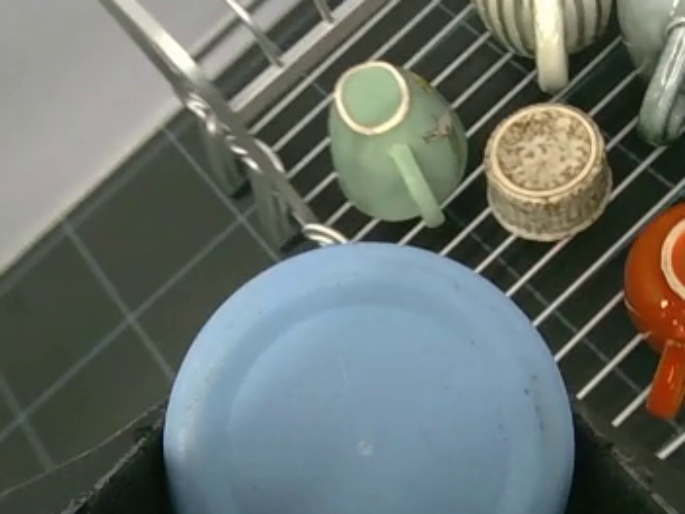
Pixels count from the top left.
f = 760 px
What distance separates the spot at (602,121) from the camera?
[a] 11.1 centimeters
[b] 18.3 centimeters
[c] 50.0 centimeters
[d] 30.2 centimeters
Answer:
c
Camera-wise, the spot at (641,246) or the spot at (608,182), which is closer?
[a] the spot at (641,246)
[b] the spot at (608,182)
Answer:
a
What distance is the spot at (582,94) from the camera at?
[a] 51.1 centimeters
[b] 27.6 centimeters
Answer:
a
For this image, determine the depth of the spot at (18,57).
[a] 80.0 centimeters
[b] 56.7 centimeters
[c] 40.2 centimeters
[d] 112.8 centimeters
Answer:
b
